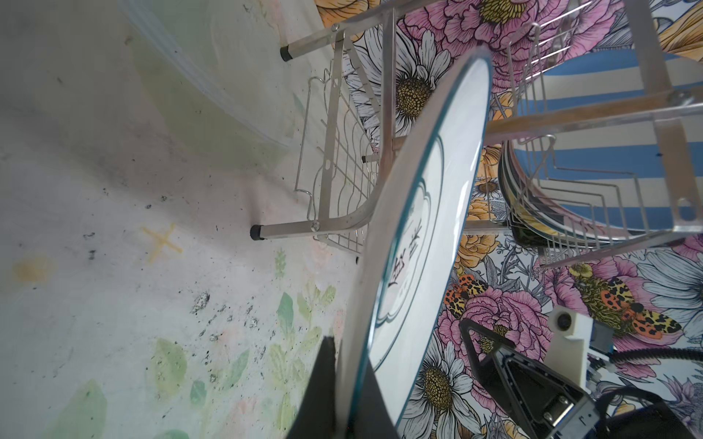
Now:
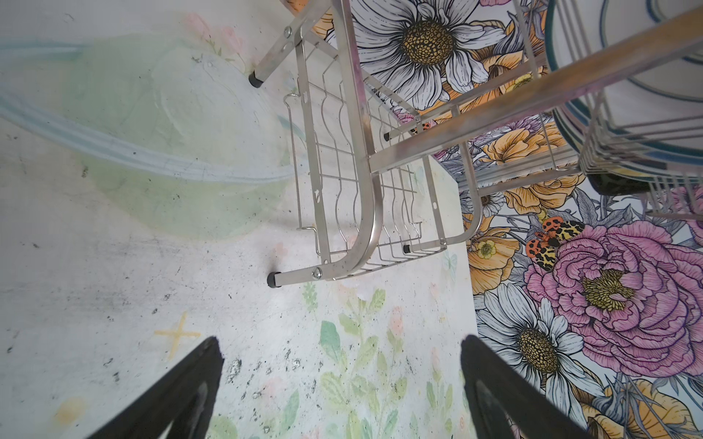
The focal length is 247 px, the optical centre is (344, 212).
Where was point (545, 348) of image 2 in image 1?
[443, 386]
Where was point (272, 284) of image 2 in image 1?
[255, 235]
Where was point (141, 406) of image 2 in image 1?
on the gripper
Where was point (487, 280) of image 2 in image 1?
hidden
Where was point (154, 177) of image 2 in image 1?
[185, 83]
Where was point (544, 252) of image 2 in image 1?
[456, 302]
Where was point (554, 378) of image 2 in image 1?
[445, 414]
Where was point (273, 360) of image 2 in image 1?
[236, 309]
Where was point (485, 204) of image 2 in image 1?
hidden
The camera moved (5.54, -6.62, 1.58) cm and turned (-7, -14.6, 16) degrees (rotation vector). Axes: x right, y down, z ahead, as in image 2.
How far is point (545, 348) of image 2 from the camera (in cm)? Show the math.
Same point in image 1: (443, 386)
Lens distortion: small, but non-square pixels can throw off triangulation
Depth ≈ 68.8 cm
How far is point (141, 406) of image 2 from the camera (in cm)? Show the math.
Same point in image 1: it moves with the camera, so can't triangulate
Depth ≈ 6.0 cm
